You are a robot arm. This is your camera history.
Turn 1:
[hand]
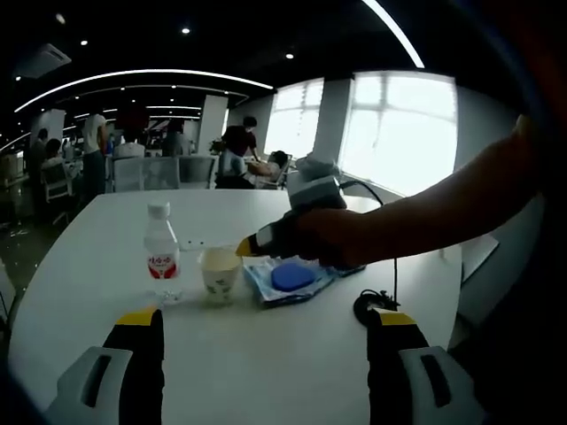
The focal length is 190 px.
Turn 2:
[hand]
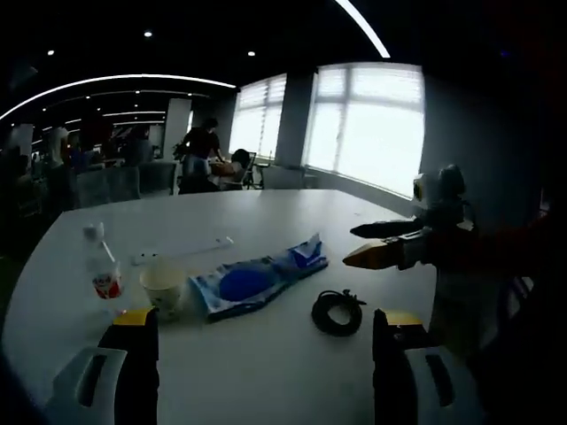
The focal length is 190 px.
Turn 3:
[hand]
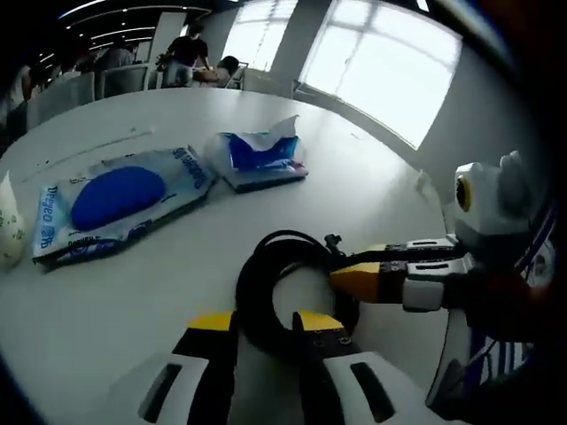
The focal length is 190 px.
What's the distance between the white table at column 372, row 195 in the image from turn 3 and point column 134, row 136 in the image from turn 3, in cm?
45
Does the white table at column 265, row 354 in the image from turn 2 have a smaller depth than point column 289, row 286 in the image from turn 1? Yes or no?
yes
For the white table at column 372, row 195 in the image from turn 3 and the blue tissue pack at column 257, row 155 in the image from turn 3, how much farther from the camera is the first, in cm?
8
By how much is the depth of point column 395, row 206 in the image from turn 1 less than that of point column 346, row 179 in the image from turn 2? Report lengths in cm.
217
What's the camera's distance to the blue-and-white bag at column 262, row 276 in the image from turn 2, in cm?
39
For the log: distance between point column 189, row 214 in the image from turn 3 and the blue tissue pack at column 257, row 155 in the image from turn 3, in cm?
11
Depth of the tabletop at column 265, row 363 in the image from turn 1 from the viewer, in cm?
21
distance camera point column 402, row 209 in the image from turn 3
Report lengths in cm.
32
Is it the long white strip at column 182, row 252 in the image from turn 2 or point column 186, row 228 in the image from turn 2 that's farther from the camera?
point column 186, row 228 in the image from turn 2
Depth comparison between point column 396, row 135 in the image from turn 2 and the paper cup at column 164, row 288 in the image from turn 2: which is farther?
point column 396, row 135 in the image from turn 2
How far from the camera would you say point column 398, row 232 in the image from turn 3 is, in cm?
25
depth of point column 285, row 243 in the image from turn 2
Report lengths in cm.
55
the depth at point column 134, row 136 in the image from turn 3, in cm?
24
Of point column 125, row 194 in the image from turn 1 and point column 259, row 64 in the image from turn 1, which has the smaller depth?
point column 125, row 194 in the image from turn 1
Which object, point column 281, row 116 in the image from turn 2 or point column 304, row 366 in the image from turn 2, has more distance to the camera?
point column 281, row 116 in the image from turn 2
